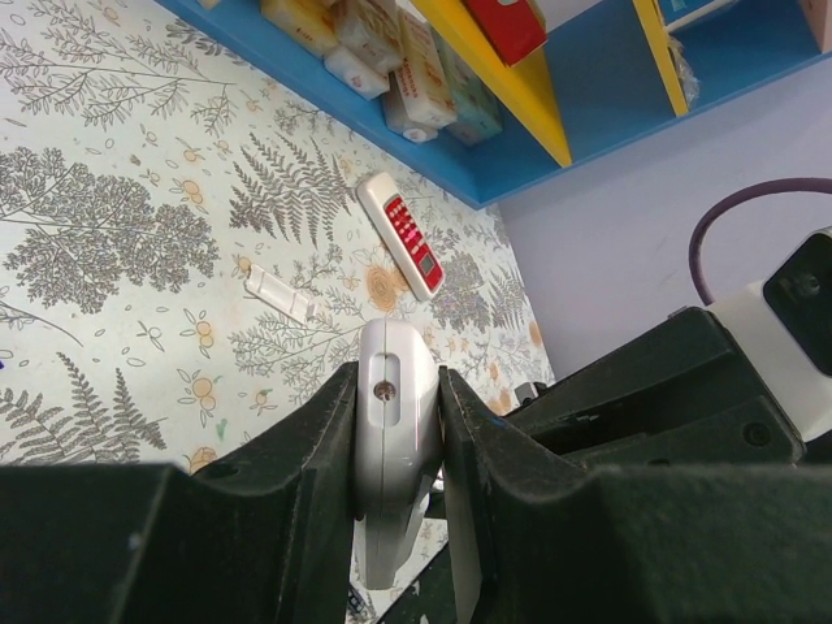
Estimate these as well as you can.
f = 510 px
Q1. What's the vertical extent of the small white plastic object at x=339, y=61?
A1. 1.6 in

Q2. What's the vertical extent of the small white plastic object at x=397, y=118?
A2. 1.5 in

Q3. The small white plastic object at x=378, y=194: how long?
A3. 5.1 in

